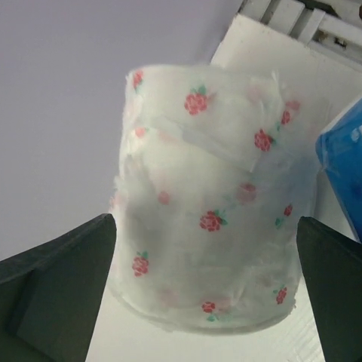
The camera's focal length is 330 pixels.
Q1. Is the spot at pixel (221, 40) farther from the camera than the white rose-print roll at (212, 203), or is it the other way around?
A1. The more distant is the spot at pixel (221, 40).

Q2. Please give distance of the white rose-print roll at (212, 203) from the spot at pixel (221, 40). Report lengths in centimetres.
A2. Looks like 17.2 cm.

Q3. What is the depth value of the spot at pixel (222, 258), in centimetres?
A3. About 13.9 cm.

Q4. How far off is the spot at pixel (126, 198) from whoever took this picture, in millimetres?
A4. Roughly 148 mm from the viewpoint.

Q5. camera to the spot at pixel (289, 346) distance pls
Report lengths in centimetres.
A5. The depth is 21.4 cm.

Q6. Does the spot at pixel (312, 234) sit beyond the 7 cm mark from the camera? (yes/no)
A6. yes

